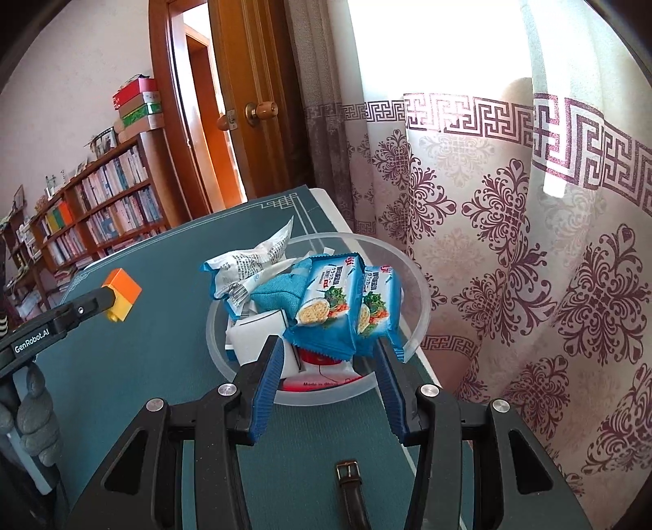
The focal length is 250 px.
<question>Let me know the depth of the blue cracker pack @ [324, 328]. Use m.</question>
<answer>About 0.173 m.</answer>
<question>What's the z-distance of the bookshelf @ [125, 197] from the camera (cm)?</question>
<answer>About 107.7 cm.</answer>
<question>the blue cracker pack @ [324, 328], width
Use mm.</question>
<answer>About 46 mm.</answer>
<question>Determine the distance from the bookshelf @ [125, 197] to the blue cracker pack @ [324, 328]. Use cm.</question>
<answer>About 157.4 cm.</answer>
